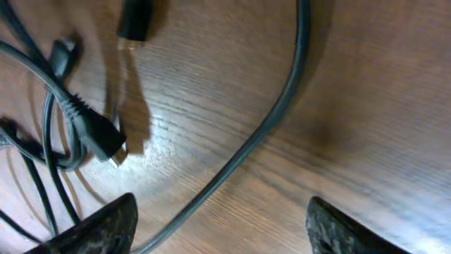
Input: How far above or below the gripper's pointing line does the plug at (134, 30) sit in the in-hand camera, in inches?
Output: 2.6 in up
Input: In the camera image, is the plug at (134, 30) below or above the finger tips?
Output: above
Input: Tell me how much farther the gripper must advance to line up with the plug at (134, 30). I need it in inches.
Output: about 2.4 in
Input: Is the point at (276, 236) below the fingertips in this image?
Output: yes
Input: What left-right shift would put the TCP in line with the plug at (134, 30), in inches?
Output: 1.9 in to the left
